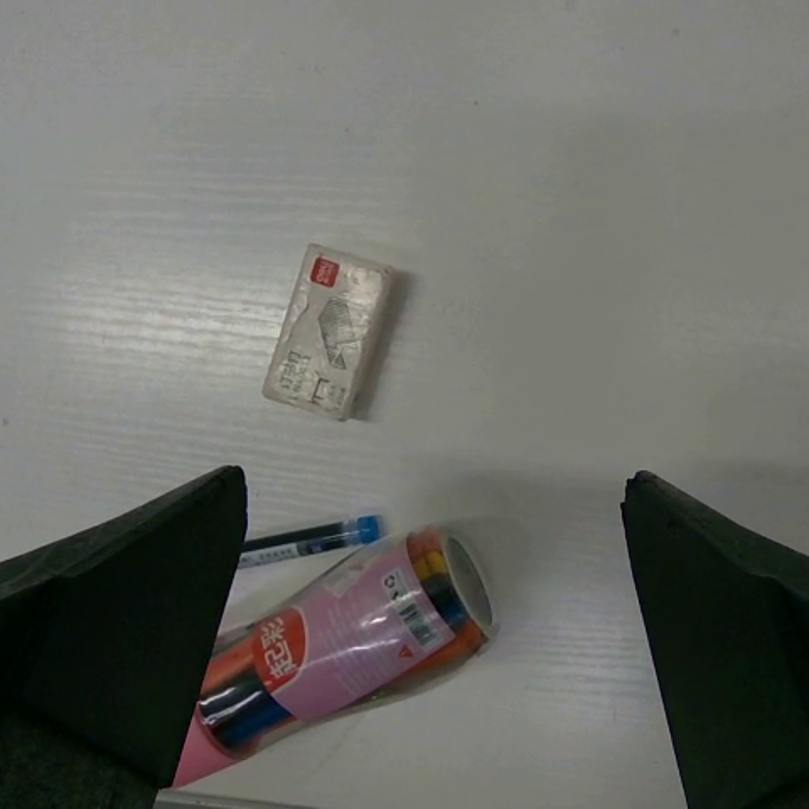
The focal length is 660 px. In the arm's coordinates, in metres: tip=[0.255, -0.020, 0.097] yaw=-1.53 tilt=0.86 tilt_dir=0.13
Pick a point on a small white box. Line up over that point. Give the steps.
Small white box: pixel (332, 324)
Going straight down, the gripper lands at: (467, 451)
Error right in the picture ≈ -0.043 m
Error up in the picture ≈ 0.044 m
Picture right, in the arm's axes = (cos(yaw), sin(yaw)) = (cos(-1.53), sin(-1.53)) = (0.041, -0.999)
Picture up, in the arm's axes = (-sin(yaw), cos(yaw)) = (0.999, 0.041)
Move = error right * picture right + error up * picture up = -0.043 * (0.041, -0.999) + 0.044 * (0.999, 0.041) = (0.042, 0.045) m
Target = tip + move = (0.255, -0.020) + (0.042, 0.045) = (0.297, 0.025) m
Distance to move = sqrt(0.042^2 + 0.045^2) = 0.062 m
Lined up before moving (within 0.02 m)? 0.062 >= 0.02, so no
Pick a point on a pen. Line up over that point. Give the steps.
Pen: pixel (354, 531)
Going straight down, the gripper lands at: (467, 451)
Error right in the picture ≈ -0.039 m
Error up in the picture ≈ -0.028 m
Picture right, in the arm's axes = (cos(yaw), sin(yaw)) = (cos(-1.53), sin(-1.53)) = (0.041, -0.999)
Picture up, in the arm's axes = (-sin(yaw), cos(yaw)) = (0.999, 0.041)
Move = error right * picture right + error up * picture up = -0.039 * (0.041, -0.999) + (-0.028) * (0.999, 0.041) = (-0.030, 0.038) m
Target = tip + move = (0.255, -0.020) + (-0.030, 0.038) = (0.225, 0.018) m
Distance to move = sqrt((-0.030)^2 + 0.038^2) = 0.048 m
Lined up before moving (within 0.02 m)? 0.048 >= 0.02, so no
